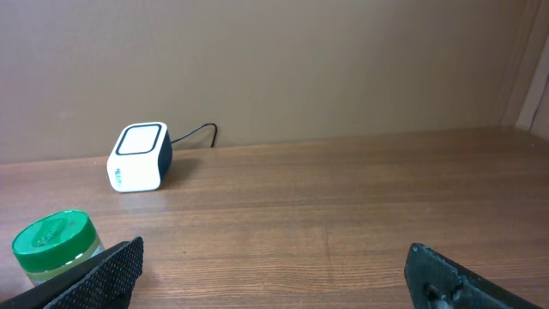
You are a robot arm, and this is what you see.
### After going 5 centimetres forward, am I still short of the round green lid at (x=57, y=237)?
Yes.

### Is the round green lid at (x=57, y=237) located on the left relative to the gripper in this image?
Yes.

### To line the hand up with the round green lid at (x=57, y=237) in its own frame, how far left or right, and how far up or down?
20.7 centimetres to the left / 11.2 centimetres down.

